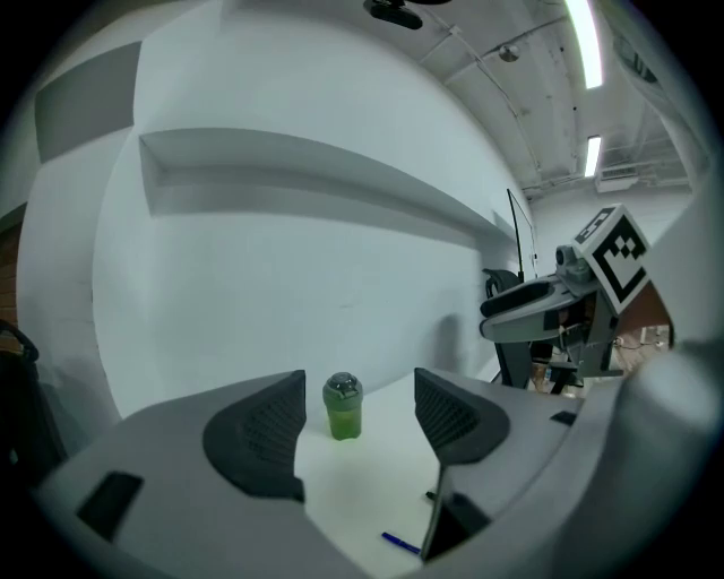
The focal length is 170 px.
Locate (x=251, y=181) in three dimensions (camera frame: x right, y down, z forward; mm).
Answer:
(-318, -307, 399)

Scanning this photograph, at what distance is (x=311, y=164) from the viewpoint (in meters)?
0.43

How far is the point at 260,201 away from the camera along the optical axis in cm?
41.8

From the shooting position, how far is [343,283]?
549 millimetres

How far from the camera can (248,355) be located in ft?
1.30

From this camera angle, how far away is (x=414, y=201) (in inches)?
27.71

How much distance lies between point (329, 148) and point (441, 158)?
57.3 cm

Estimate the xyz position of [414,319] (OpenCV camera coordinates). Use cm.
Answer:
(23.1, 14.2, 71.7)

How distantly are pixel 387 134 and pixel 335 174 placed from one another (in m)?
0.24

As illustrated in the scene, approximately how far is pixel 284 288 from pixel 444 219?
2.886 ft

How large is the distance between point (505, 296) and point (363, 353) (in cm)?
48.9

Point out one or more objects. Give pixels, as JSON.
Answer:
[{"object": "blue pen", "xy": [399, 544]}]

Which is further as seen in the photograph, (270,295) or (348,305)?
(348,305)

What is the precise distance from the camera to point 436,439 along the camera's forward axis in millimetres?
61

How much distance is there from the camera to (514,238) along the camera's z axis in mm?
1317

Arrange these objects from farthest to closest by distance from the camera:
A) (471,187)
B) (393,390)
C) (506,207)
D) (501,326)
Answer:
(506,207), (471,187), (393,390), (501,326)

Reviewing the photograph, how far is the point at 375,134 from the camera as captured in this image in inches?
17.17

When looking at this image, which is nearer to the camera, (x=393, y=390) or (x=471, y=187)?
(x=393, y=390)
